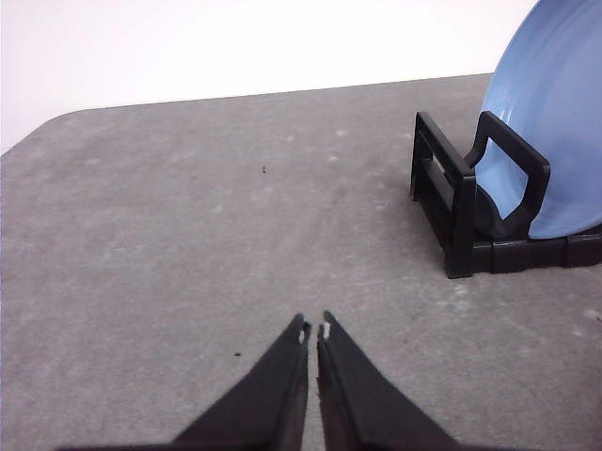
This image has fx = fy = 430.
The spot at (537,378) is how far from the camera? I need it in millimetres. 231 mm.
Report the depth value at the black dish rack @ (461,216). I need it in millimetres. 278 mm.
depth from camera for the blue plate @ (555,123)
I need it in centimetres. 33.2 cm.
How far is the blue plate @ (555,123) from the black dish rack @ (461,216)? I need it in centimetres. 12.9 cm.
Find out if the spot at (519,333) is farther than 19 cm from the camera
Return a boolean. True
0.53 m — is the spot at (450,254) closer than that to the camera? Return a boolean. True
